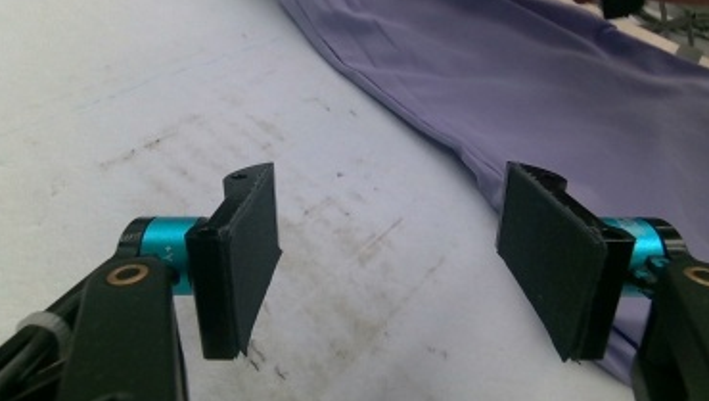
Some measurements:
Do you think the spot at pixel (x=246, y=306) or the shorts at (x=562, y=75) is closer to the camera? spot at pixel (x=246, y=306)
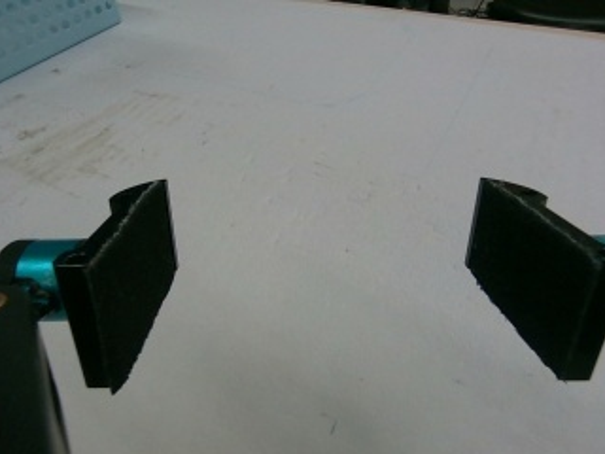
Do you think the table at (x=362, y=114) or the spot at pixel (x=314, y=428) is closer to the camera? spot at pixel (x=314, y=428)
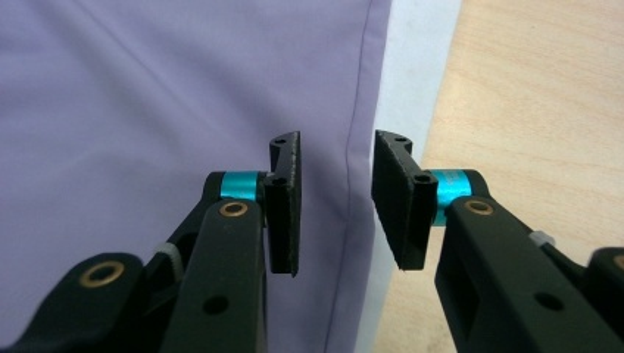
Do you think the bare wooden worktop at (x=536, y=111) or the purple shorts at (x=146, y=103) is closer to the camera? purple shorts
